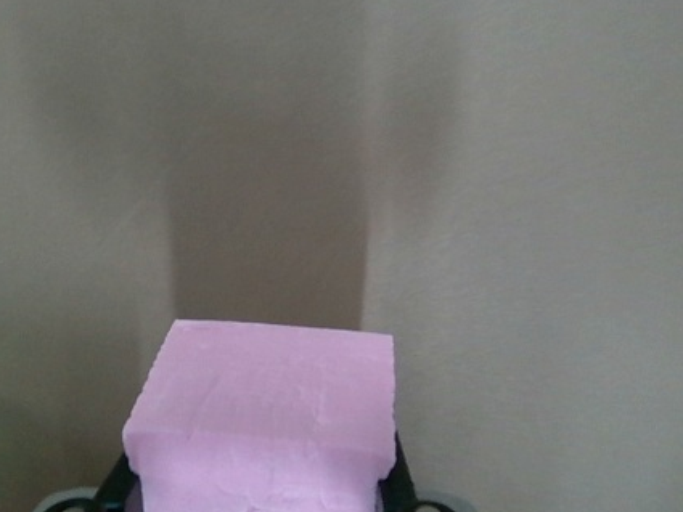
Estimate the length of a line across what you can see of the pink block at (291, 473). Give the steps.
Real size ≈ 5.4 cm
Edge pixels: (137, 473), (386, 473)
Apparent size = 386 − 137 = 249 px
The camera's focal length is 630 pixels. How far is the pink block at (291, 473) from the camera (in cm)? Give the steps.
Distance from the camera = focal length × real size / apparent size = 630 × 5.4 / 249 = 13.7 cm
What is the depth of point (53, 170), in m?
0.227
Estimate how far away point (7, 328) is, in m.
0.246
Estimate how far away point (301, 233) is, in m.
0.225
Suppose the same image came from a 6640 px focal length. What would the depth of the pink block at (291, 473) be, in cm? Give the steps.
Distance from the camera = focal length × real size / apparent size = 6640 × 5.4 / 249 = 144.0 cm
